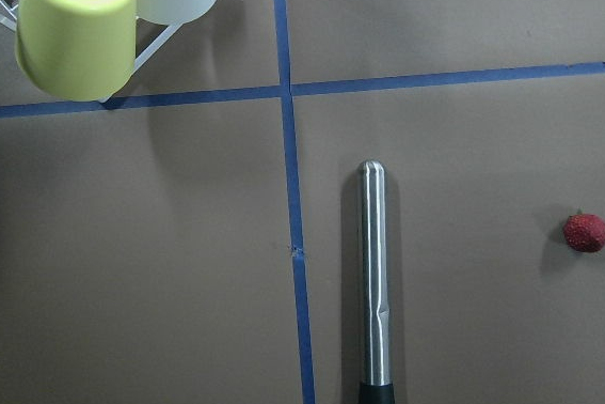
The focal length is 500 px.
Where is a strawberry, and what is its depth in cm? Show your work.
Location: (587, 231)
Edge pixels: (583, 252), (587, 213)
Apparent size = sqrt((587 - 583)^2 + (252 - 213)^2) = 39 px
True size ≈ 3.0 cm
Depth = focal length * true size / apparent size = 500 * 3.0 / 39 = 38.5 cm
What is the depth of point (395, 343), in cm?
40.0
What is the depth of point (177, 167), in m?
0.410
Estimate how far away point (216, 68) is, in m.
0.414
